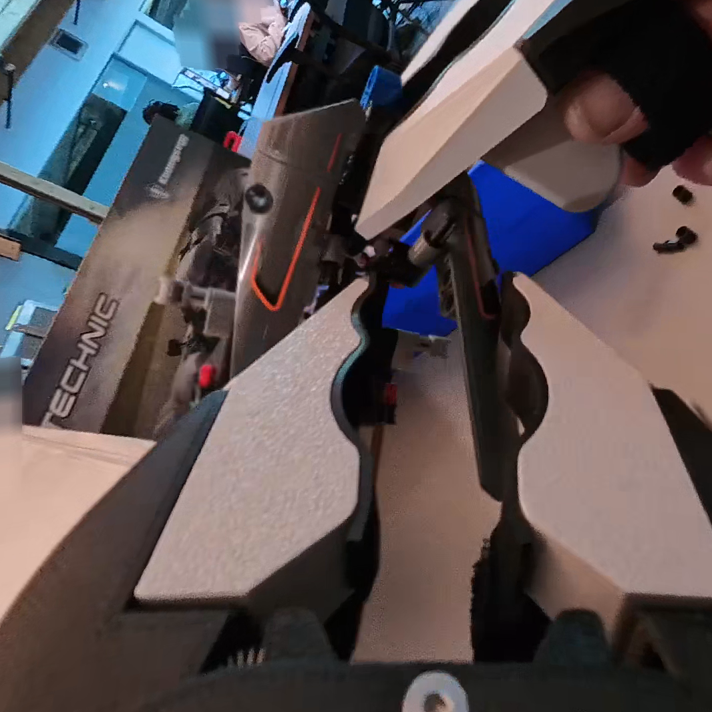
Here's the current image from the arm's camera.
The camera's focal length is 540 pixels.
how far away is the point at (268, 464) from the camera in this shot
Measure in centimetres.
approx. 8.3 centimetres

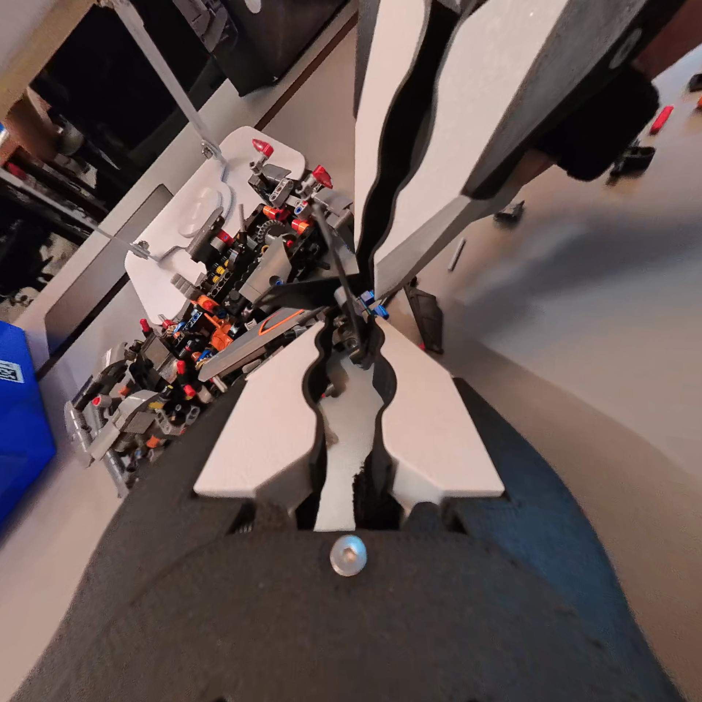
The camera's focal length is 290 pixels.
how far away is the blue box at (19, 410) from the camera in this shot
Measure in centimetres.
approx. 30.6 centimetres

